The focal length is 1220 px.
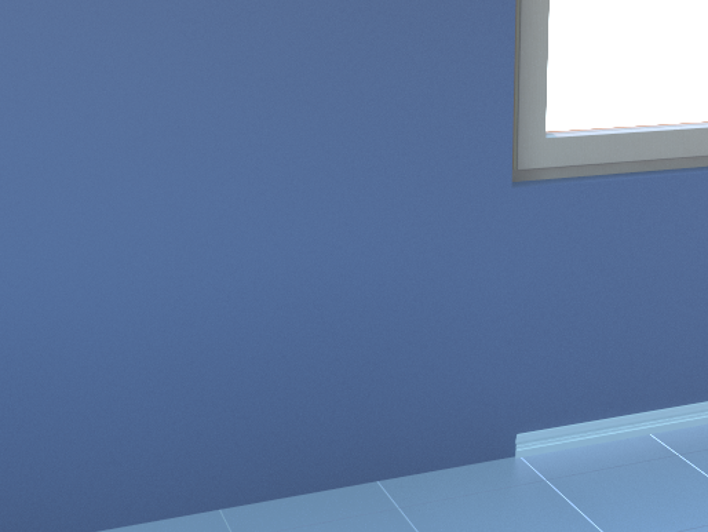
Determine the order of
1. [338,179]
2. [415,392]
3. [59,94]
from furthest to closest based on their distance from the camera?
[415,392], [338,179], [59,94]

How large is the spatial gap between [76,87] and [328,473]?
3.55 feet

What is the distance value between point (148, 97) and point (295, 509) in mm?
1011

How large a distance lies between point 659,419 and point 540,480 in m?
0.45

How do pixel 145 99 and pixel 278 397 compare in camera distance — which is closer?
pixel 145 99

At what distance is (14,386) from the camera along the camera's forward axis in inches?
106

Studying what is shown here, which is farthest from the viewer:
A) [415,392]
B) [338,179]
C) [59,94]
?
[415,392]

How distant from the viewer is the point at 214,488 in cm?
290

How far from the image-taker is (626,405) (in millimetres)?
3212

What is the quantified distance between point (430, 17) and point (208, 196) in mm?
639

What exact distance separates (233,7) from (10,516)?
3.95 feet

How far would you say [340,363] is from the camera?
2915mm

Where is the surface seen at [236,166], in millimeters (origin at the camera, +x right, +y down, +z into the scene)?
(-254, -218, 2711)

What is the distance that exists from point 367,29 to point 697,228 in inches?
41.6

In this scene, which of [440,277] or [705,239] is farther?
[705,239]

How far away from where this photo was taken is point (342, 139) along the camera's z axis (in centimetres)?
277

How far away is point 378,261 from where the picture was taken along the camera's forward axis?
288 cm

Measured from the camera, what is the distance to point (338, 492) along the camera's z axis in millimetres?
2979

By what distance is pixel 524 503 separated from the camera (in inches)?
114

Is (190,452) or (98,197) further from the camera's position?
(190,452)

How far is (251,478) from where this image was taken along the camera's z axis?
2921mm

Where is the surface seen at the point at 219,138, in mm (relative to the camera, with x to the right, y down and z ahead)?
(-287, -275, 2686)

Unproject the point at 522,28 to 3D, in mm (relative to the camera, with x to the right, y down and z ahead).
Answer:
(401, -566, 2883)
